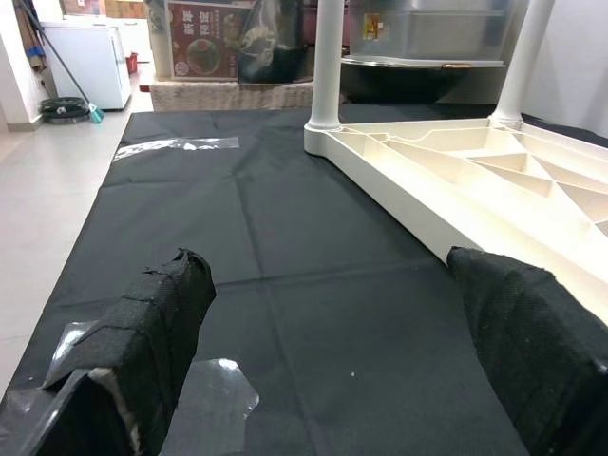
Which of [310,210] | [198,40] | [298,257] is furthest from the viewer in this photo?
[198,40]

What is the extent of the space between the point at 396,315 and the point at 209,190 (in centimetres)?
26.2

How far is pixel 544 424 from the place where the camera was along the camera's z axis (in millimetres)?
69

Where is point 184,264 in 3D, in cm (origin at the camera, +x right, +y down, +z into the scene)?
(-2.9, 0.8, 9.1)

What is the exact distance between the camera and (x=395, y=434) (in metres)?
0.191

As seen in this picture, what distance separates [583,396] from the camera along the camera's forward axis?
0.060 meters

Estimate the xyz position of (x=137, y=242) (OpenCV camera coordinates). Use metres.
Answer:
(-0.149, 0.011, 0.334)

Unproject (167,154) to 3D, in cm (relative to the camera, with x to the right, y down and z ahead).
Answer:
(-19.6, -10.5, 53.4)

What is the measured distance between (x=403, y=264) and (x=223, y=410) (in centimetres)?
18.4

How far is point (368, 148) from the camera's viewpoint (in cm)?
52.8

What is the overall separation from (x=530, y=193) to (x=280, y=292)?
0.267 meters

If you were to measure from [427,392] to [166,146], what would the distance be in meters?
0.491

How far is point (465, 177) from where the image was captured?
0.455 m

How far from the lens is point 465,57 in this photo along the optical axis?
88.6cm

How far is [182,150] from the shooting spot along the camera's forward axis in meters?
0.548

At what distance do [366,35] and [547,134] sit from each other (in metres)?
0.539

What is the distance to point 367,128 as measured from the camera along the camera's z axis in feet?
1.923

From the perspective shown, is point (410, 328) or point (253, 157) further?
point (253, 157)

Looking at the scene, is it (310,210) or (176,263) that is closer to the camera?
(176,263)

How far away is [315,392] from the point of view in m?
0.211

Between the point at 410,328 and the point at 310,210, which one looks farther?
the point at 310,210

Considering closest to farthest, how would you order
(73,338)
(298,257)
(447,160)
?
1. (73,338)
2. (298,257)
3. (447,160)

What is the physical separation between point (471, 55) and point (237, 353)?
912 millimetres
